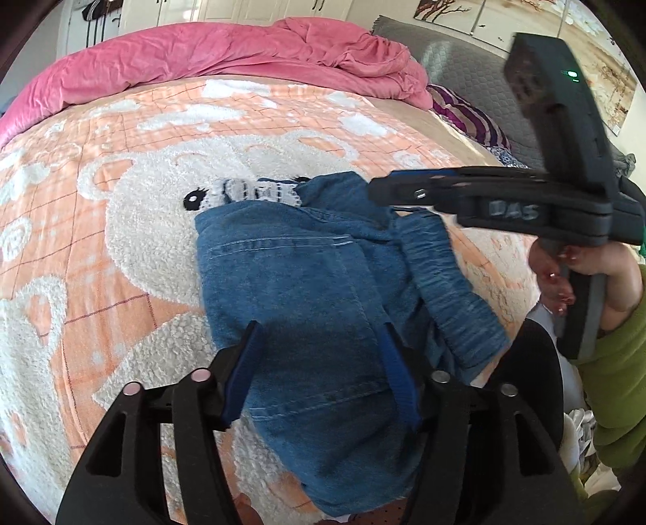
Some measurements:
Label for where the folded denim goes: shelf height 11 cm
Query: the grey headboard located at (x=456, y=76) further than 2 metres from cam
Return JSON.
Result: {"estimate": false}
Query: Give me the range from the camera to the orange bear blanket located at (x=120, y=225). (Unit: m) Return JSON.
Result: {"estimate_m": 0.157}
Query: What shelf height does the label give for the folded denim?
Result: The label gives a shelf height of 11 cm.
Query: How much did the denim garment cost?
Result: The photo doesn't show what the denim garment cost, so I can't tell.
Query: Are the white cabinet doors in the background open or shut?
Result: The white cabinet doors look shut.
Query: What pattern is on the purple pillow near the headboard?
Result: Stripes
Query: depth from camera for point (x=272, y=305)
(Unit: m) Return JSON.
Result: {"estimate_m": 0.121}
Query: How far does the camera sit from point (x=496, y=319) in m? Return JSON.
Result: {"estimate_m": 0.106}
